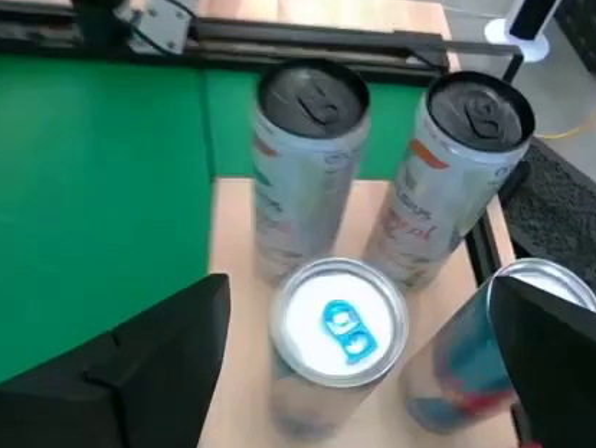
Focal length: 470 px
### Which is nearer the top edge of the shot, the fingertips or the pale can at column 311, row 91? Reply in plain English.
The pale can at column 311, row 91 is closer to the top edge than the fingertips.

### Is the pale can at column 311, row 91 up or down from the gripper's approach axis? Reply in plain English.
In gripper coordinates, pointing straight at the pale can at column 311, row 91 requires the gripper to move up.

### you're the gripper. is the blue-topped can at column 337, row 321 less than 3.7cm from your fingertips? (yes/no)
No.

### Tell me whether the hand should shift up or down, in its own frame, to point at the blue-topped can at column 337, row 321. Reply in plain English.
To aim directly at the blue-topped can at column 337, row 321, the end effector must shift, in its own frame, down.

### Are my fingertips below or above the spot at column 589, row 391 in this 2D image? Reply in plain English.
In the 2D image, the fingertips are above the spot at column 589, row 391.

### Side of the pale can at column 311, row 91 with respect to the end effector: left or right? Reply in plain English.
The lateral correction needed for the pale can at column 311, row 91 is to the left.

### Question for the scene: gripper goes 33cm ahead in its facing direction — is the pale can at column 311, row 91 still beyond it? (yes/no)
No.

